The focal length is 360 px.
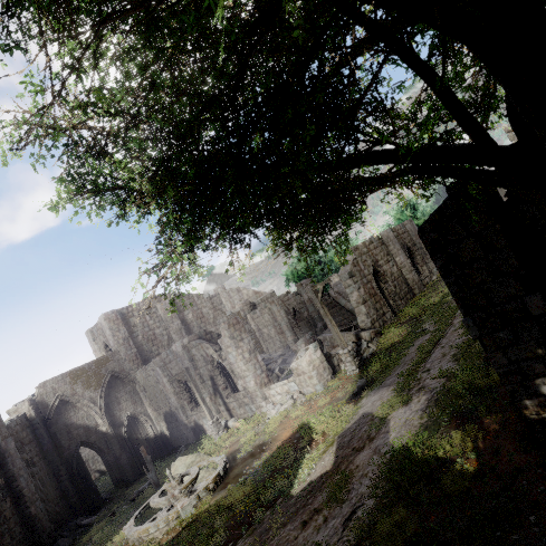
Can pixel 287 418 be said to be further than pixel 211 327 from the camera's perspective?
No

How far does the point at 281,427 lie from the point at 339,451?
594 centimetres

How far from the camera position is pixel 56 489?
24.6 m

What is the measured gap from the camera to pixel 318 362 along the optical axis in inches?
714

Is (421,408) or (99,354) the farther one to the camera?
(99,354)

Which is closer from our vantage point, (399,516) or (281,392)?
(399,516)

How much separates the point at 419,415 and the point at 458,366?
272 cm

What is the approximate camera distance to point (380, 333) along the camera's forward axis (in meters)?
21.7

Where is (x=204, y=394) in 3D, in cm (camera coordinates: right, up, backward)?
(-457, -838, -2484)

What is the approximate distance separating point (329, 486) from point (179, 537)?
5483 millimetres

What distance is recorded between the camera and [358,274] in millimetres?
24137

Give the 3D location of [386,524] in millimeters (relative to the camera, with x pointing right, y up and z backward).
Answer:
(2120, -4649, -6484)

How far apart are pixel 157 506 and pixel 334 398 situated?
311 inches

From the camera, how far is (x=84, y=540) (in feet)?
60.0

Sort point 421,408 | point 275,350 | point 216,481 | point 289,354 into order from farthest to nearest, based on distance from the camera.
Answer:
1. point 275,350
2. point 289,354
3. point 216,481
4. point 421,408

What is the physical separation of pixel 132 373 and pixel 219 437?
15.2 metres

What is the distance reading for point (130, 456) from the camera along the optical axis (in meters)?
29.3

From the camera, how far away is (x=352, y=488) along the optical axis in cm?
844

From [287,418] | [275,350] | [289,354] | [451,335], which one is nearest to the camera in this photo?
[451,335]

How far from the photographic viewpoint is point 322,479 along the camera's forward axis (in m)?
9.63

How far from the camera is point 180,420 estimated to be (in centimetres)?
2839

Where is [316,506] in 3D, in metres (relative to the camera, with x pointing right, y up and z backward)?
(1.08, -5.66, -8.61)

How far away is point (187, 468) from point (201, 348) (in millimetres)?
7814
